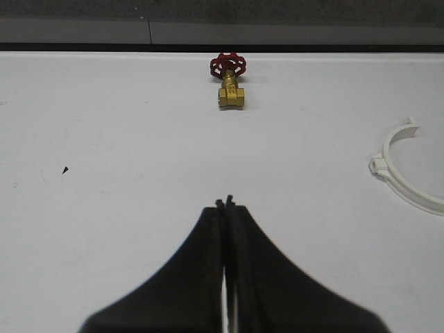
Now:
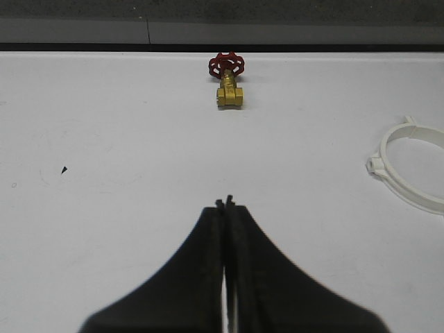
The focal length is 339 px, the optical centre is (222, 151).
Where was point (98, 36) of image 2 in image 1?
[99, 36]
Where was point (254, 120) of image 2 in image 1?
[255, 120]
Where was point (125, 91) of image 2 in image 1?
[127, 91]
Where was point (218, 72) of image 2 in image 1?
[219, 72]
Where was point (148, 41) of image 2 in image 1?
[150, 41]
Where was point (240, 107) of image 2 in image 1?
[241, 108]
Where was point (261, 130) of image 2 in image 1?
[263, 130]
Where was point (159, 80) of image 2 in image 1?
[160, 81]
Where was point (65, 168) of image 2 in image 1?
[66, 168]
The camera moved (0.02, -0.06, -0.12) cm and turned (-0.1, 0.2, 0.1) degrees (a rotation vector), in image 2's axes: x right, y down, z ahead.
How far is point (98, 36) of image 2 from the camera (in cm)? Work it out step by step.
Same point in image 1: (99, 36)
Lens distortion: small
Corrected for the turn = (99, 36) rotated by (0.1, -0.2, -0.1) degrees = (97, 35)
Shift in x = 97 - 98 = -1 px, too small to triangulate
Estimated depth ≈ 52.1 cm
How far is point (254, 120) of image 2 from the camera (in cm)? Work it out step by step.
Same point in image 1: (255, 120)
Lens distortion: small
Corrected for the turn = (255, 120) rotated by (0.1, -0.2, -0.1) degrees = (254, 119)
Shift in y = 119 - 120 = -1 px, too small to triangulate
Estimated depth ≈ 45.4 cm
